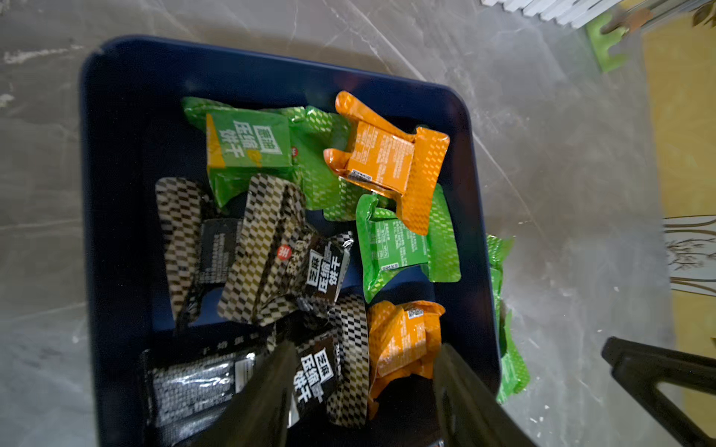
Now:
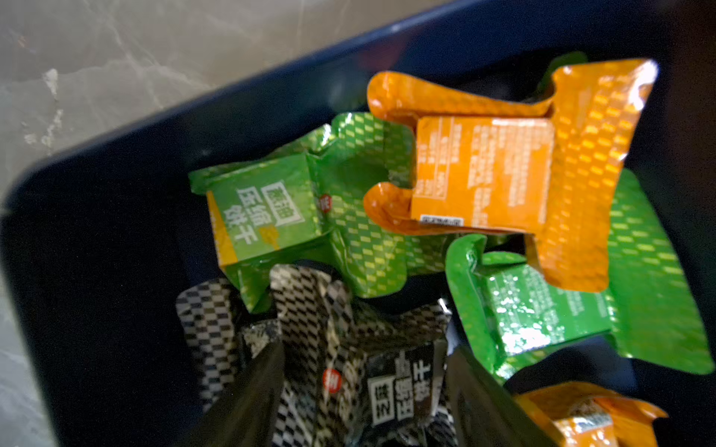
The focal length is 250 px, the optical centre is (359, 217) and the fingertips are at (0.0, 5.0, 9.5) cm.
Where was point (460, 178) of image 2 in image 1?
[373, 156]
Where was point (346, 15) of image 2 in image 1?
[320, 53]
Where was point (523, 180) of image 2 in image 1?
[399, 167]
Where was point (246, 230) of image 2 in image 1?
[236, 148]
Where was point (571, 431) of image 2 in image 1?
[405, 317]
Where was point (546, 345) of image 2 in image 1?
[398, 267]
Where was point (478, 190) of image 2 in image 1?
[380, 165]
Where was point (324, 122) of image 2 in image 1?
[300, 105]
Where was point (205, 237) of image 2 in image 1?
[175, 147]
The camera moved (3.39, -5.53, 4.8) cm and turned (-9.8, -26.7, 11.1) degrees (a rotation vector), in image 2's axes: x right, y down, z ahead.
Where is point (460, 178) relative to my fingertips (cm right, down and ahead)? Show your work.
In image 1: (373, 156)
Lens distortion: small
Without the rotation = (373, 156) rotated by (9.8, 26.7, -11.1) degrees = (487, 80)
Disparity in y = 80 - 178 = -98 px
Pixels from centre = 80 - 217 = -137 px
Depth = (focal length * move down - pixels from centre * move ahead) / disparity = (250 * (-5.53) - (-137) * 4.8) / (-98) = (-1382.5 - (-657.6)) / (-98) = -724.9 / (-98) = 7.4 cm
Right of the camera = (x - centre x) * depth / focal length = (460 - 359) * 7.4 / 250 = 3.0 cm
Down from the camera = (y - centre y) * depth / focal length = (178 - 217) * 7.4 / 250 = -1.2 cm
From the fingertips = (right, down, depth) - fingertips = (3.0, -1.2, 7.4) - (0.0, 5.0, 9.5) = (3.0, -6.2, -2.1) cm
Would closing now pinch that exact spot? no
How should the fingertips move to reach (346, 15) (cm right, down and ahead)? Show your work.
In image 1: (320, 53)
Lens distortion: small
Without the rotation = (320, 53) rotated by (9.8, 26.7, -11.1) degrees = (400, -17)
Disparity in x = 400 - 346 = 54 px
Pixels from centre = 400 - 359 = 41 px
Depth = (focal length * move right - pixels from centre * move ahead) / disparity = (250 * 3.39 - 41 * 4.8) / 54 = (847.5 - 196.8) / 54 = 650.7 / 54 = 12.1 cm
Right of the camera ≈ -0.6 cm
Down from the camera ≈ -9.2 cm
From the fingertips = (right, down, depth) - fingertips = (-0.6, -9.2, 12.1) - (0.0, 5.0, 9.5) = (-0.6, -14.2, 2.6) cm
Would closing now pinch that exact spot? no
